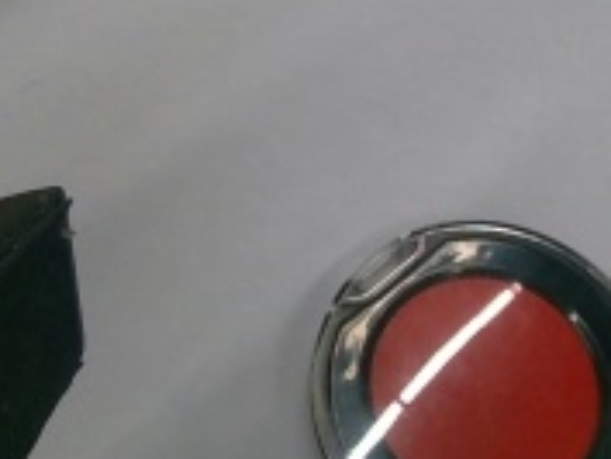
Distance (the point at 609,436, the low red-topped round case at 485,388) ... 2.2 cm
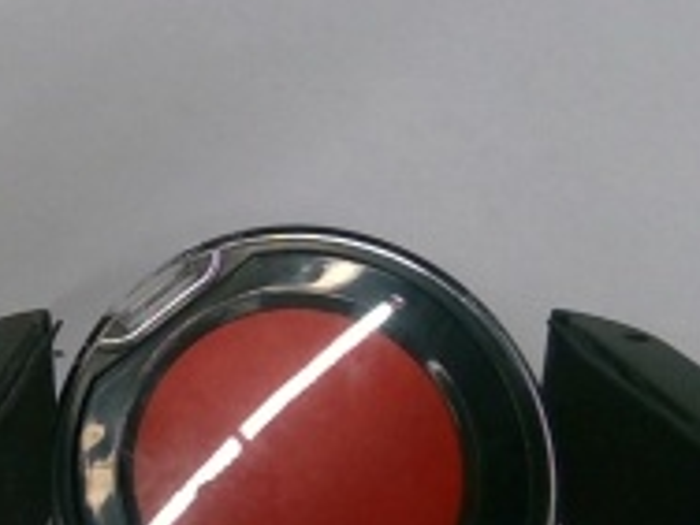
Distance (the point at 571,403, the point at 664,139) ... 7.6 cm
